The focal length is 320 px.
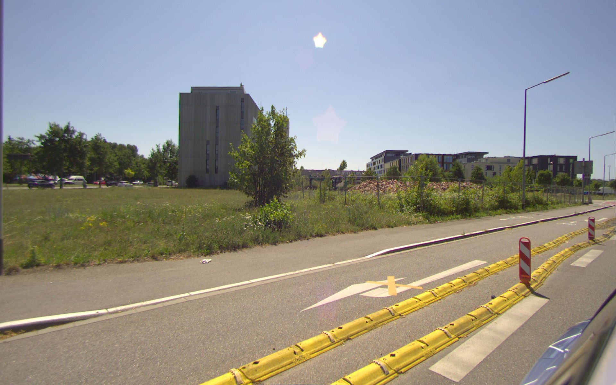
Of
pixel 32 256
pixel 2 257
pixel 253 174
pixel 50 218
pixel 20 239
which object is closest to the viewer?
pixel 2 257

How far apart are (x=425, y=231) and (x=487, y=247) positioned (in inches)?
98.8

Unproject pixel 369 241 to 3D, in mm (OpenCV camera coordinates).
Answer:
(1771, 1355, 8596)

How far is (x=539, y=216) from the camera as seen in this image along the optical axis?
18032mm

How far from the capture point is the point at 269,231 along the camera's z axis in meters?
8.50

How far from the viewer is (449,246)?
837 centimetres

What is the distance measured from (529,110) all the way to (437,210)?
13333 millimetres

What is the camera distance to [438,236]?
31.7ft

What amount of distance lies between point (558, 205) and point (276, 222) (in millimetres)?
29029

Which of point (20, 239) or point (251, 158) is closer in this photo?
point (20, 239)

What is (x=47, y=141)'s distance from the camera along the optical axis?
50737mm

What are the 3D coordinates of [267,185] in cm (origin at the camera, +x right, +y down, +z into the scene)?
(-192, -15, 1660)

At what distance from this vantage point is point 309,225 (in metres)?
9.40

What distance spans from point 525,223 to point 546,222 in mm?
2043

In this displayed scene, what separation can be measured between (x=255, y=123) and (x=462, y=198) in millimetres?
11388

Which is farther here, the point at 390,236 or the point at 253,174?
the point at 253,174

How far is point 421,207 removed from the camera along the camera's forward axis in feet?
47.1

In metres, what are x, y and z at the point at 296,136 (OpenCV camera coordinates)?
(-0.38, -2.63, 16.77)

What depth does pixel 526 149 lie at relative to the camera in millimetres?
22095

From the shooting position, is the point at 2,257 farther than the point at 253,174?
No

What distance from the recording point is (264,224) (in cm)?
837

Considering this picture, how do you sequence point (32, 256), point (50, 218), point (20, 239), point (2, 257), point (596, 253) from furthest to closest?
point (50, 218) > point (596, 253) > point (20, 239) > point (32, 256) > point (2, 257)

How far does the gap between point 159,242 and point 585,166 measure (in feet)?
152
